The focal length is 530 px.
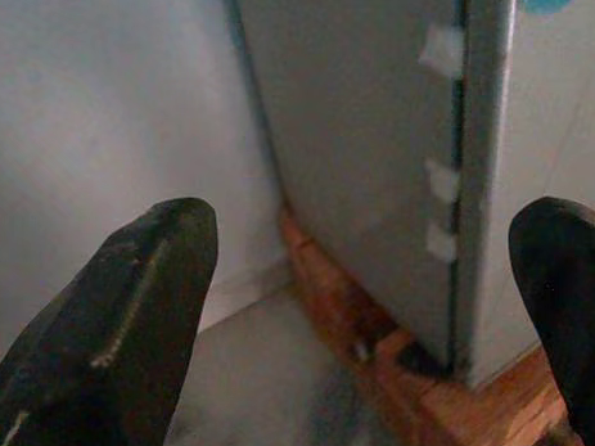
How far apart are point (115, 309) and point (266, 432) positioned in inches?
34.46

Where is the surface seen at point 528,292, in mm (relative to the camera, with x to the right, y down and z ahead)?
(43, 13, 94)

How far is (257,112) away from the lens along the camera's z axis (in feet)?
2.77

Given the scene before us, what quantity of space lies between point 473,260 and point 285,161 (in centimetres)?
41.1

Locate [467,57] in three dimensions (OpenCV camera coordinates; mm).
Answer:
(118, -115, 351)

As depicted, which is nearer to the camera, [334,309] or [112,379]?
[112,379]

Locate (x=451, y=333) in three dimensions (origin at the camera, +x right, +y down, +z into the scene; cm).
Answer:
(17.6, 12.7, 59.2)

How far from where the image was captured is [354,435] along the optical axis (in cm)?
84.5

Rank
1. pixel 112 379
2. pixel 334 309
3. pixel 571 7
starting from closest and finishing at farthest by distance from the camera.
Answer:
pixel 112 379
pixel 571 7
pixel 334 309

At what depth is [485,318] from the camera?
53.0 centimetres

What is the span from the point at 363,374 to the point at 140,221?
31.91 inches

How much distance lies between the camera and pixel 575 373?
0.08 meters

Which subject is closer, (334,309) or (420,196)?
(420,196)

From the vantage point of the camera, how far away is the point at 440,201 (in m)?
0.47

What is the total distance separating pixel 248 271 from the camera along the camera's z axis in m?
1.03

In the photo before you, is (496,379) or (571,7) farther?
(496,379)

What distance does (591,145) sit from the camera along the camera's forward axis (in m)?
0.45

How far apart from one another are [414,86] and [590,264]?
1.218 ft

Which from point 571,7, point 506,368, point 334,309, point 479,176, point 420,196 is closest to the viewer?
point 571,7

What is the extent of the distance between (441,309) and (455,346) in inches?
2.15

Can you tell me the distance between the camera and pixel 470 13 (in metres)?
0.33

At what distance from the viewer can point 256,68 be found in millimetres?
731

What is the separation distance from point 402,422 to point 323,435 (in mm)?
151
